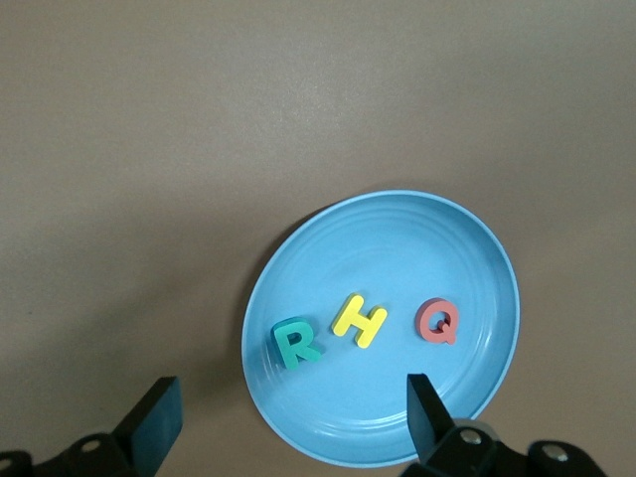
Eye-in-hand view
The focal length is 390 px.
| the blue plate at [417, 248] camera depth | 27.3 centimeters |
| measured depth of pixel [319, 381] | 27.5 centimeters |
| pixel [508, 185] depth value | 28.4 centimeters |
